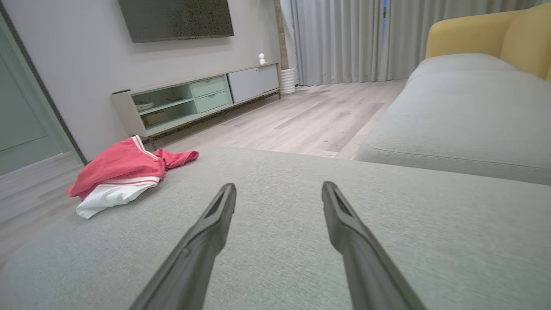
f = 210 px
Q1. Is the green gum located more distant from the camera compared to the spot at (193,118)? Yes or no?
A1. I can't tell, because I don't see any green gum.

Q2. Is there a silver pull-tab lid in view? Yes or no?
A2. no

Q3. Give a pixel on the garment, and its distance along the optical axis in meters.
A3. (116,172), 0.4 m

